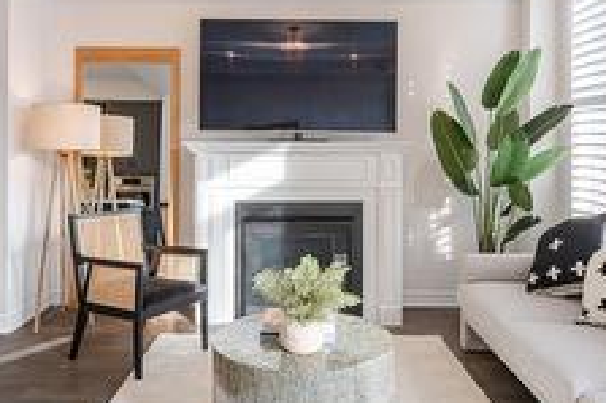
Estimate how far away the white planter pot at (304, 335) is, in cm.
239.6
